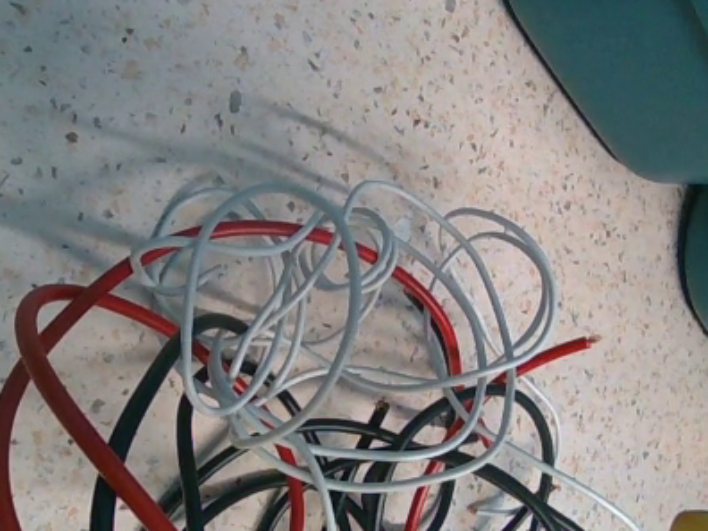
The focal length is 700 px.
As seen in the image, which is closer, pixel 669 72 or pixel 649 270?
pixel 669 72

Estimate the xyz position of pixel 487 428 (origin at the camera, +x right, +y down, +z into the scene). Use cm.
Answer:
(4.3, 5.3, 23.0)

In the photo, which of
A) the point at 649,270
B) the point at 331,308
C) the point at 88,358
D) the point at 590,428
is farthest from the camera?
the point at 649,270

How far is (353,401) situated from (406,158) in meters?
0.071

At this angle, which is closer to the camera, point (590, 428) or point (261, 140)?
point (261, 140)

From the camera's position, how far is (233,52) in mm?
167

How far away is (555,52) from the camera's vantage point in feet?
0.755

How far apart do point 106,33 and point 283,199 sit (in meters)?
0.057

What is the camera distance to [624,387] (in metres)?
0.286

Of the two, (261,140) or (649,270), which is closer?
(261,140)

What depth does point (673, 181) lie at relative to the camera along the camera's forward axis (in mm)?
265

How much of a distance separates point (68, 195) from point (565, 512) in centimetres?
21.1

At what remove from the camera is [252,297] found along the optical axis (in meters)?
0.171

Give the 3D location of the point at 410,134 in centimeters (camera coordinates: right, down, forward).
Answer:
(1.6, -3.8, 20.5)

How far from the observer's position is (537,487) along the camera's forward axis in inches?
9.81

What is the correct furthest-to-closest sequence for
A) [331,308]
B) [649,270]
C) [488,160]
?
[649,270]
[488,160]
[331,308]

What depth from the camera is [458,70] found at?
8.60 inches

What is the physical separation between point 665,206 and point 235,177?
21.0 cm

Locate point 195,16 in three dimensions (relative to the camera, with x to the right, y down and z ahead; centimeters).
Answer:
(-3.7, -5.7, 16.0)

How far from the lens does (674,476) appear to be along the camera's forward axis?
0.316m

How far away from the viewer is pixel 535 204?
0.245m

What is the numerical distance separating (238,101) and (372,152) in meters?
0.044

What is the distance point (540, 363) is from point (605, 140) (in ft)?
0.289
